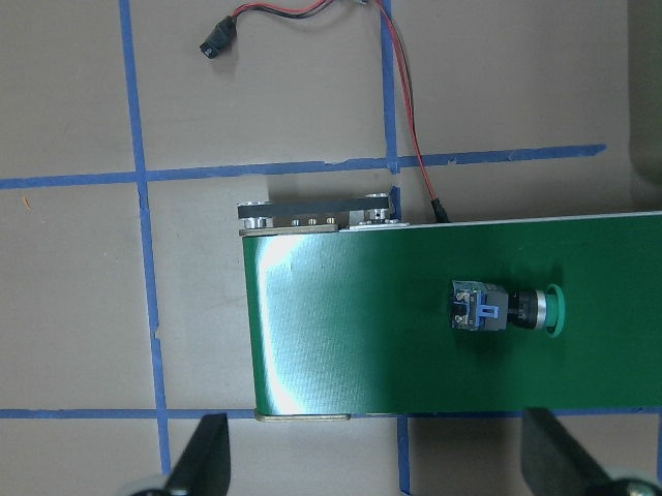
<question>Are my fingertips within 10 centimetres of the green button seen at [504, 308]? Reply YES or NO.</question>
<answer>NO</answer>
